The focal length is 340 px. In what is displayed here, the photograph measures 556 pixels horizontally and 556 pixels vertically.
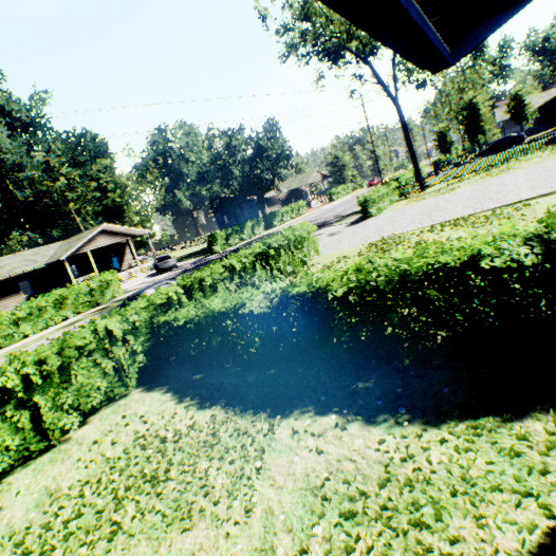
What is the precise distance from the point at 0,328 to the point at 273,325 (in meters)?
21.3

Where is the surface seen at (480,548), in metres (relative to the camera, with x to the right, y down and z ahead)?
(1.64, 2.19, 2.95)

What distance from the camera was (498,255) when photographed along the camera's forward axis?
467 centimetres

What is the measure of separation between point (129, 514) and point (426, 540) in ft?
13.3

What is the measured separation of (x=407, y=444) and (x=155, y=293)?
8792 mm

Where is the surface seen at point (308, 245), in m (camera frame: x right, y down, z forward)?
(1.47, -1.64, 16.82)

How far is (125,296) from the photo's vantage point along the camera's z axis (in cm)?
2554

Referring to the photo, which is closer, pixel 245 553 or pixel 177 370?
pixel 245 553

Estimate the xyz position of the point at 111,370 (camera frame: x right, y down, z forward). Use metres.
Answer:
(-4.17, 2.29, 8.44)

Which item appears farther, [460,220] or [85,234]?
[85,234]

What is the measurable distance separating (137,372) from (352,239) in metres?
13.7

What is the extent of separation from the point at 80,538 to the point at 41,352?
12.9ft

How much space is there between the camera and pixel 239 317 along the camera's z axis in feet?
25.7

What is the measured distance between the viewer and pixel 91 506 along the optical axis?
537cm

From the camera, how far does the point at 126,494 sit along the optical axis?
5342 millimetres

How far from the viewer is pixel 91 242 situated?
1377 inches

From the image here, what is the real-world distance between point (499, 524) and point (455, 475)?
0.62 m

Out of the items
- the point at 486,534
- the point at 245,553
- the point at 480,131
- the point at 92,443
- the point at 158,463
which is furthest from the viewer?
the point at 480,131

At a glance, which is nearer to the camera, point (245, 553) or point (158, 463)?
point (245, 553)

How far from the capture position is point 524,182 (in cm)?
1596

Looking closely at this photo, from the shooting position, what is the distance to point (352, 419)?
5181 mm

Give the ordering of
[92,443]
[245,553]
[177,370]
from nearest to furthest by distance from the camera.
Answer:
[245,553] → [92,443] → [177,370]

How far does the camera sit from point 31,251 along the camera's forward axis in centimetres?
3853
